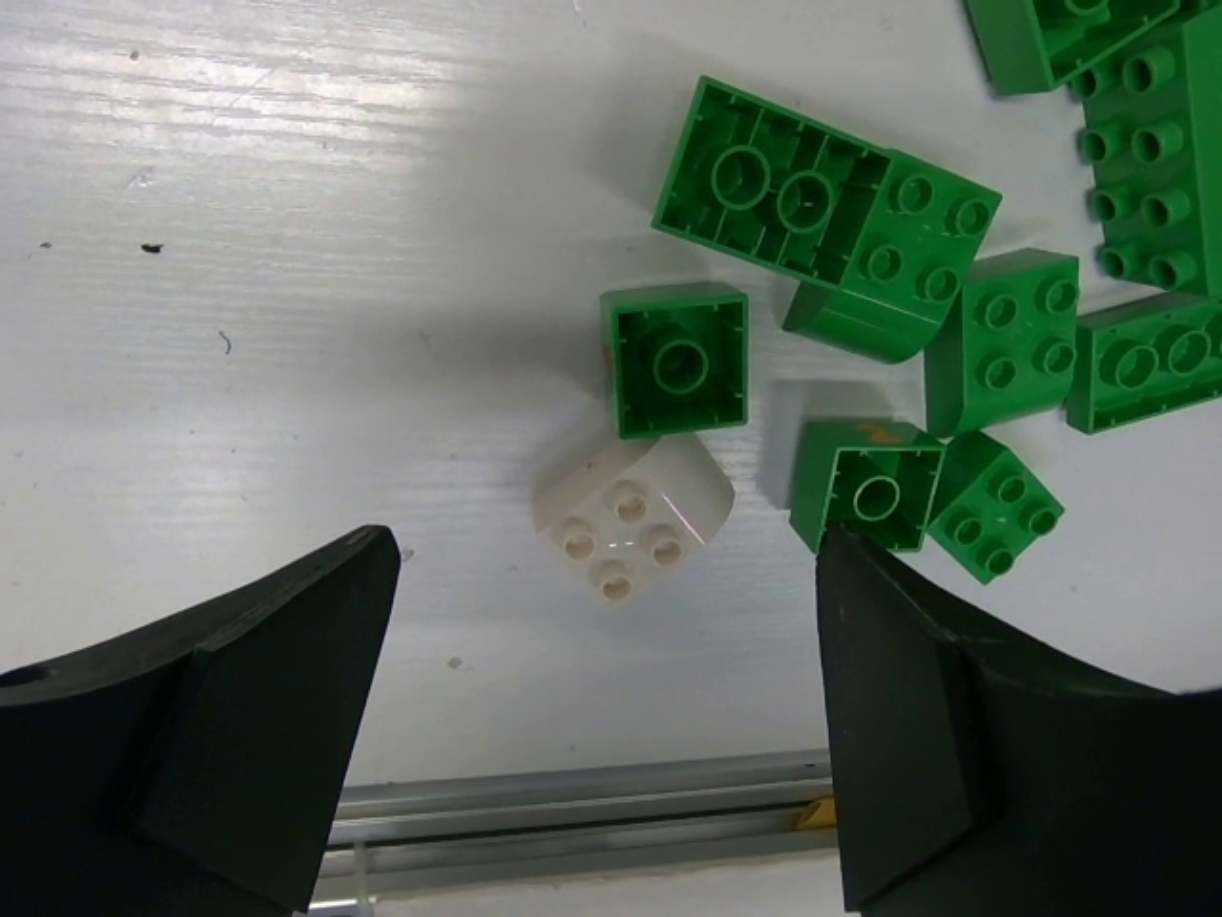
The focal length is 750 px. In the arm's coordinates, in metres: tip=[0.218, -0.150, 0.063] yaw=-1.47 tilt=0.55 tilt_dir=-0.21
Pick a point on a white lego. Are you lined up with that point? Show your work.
White lego: pixel (642, 505)
Going straight down, the gripper lands at: (550, 454)
Error right in the image ≈ 0.020 m
Error up in the image ≈ -0.008 m
Image right, in the arm's axes = (cos(yaw), sin(yaw)) = (cos(-1.47), sin(-1.47)) = (0.101, -0.995)
Image up, in the arm's axes = (-sin(yaw), cos(yaw)) = (0.995, 0.101)
Move = error right × image right + error up × image up = 0.020 × (0.101, -0.995) + (-0.008) × (0.995, 0.101) = (-0.006, -0.021) m
Target = tip + move = (0.218, -0.150) + (-0.006, -0.021) = (0.212, -0.171) m
Distance to move = √((-0.006)² + (-0.021)²) = 0.022 m
Lined up (within 0.02 m)? 0.022 ≥ 0.02, so no
